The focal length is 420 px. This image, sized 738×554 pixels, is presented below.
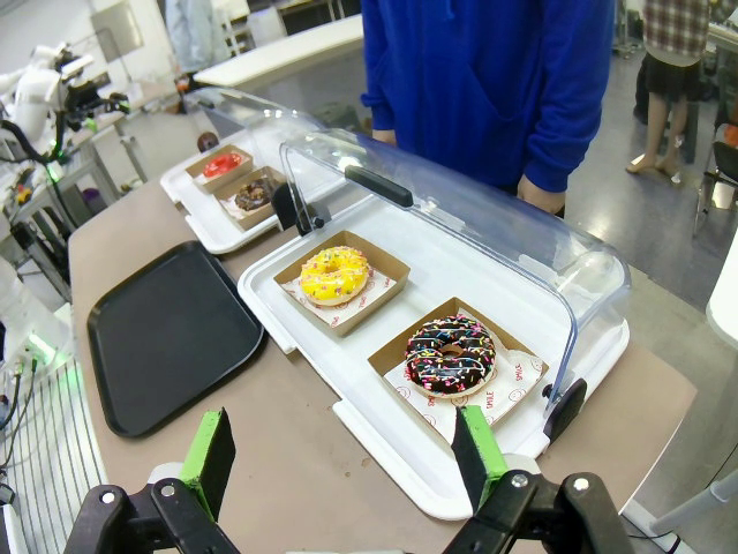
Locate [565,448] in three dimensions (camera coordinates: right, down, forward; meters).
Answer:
(0.192, 0.159, 0.356)

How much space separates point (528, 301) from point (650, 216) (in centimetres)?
163.4

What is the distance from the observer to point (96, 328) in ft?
2.059

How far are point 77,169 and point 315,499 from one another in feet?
6.137

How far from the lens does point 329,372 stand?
0.474 meters

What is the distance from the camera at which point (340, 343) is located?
502mm

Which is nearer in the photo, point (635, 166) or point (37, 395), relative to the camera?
point (37, 395)

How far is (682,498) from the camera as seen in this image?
82.1 cm

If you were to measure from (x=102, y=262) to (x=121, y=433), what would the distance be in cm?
46.4

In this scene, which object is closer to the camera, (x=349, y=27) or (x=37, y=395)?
(x=37, y=395)

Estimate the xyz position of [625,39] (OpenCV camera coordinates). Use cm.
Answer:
(249.9, -239.5, 301.3)

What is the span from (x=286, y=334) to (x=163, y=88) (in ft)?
6.584

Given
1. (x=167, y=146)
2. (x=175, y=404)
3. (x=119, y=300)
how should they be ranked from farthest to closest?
(x=167, y=146), (x=119, y=300), (x=175, y=404)

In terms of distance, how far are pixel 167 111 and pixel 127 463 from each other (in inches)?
167.78

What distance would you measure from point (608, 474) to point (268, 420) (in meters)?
0.367

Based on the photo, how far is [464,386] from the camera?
0.403 metres

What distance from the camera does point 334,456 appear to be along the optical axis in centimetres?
40.4

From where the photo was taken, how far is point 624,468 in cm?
32.5

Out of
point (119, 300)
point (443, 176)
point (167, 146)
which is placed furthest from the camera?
point (167, 146)

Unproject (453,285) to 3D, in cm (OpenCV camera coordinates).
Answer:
(10.9, 0.0, 53.2)

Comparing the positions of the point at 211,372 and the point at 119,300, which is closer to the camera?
the point at 211,372

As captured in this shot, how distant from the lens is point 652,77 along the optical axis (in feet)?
5.055

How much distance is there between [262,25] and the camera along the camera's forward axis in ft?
10.262
